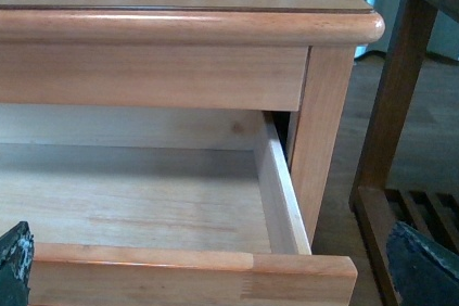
Give the horizontal offset in the image from the fingertips to the drawer at (179, 279). Use millimeters.
1 mm to the left.
How far ahead along the tool axis is the drawer at (179, 279) from the TCP, in millimeters?
96 mm.
Along the gripper frame's vertical axis, how far is the drawer at (179, 279) from where the gripper points, in millimeters?
124 mm down.
